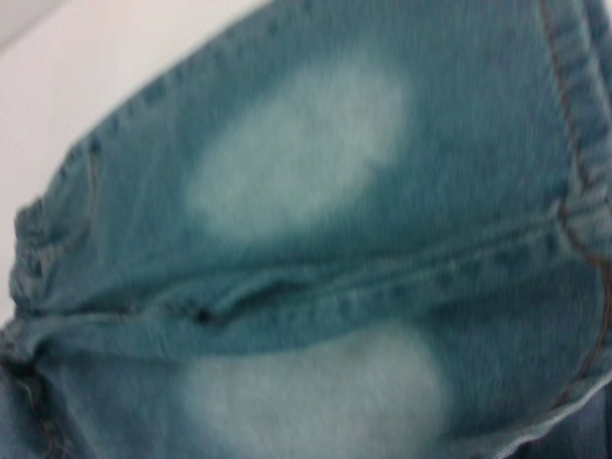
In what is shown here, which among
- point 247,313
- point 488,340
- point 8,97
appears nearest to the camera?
point 488,340

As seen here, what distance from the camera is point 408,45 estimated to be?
12.01 inches

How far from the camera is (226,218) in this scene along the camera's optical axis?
1.212 ft

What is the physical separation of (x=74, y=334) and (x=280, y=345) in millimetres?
194

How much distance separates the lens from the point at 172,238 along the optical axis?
1.309ft

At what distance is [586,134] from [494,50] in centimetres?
6.3

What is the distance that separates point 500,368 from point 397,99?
0.473ft

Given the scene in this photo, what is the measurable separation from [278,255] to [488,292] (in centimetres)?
12.8

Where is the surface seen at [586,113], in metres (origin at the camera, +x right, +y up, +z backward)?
(0.112, 0.048, -0.239)

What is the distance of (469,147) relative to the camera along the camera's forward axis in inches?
10.62

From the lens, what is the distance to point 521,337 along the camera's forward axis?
0.772 feet

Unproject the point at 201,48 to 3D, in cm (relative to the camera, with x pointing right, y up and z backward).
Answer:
(-8.1, 13.4, -42.6)

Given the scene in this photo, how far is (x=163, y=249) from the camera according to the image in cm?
40.3

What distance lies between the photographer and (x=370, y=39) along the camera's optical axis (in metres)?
0.32

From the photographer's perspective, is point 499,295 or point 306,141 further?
point 306,141

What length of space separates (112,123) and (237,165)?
0.547ft

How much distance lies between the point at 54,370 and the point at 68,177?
0.16 meters

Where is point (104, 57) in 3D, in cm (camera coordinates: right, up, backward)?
(-19.1, 15.9, -53.6)

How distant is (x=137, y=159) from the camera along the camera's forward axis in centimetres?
45.1

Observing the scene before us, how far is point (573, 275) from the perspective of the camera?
8.96 inches

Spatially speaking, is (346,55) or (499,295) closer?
(499,295)

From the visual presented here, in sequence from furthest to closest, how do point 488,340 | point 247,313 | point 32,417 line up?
point 32,417 → point 247,313 → point 488,340
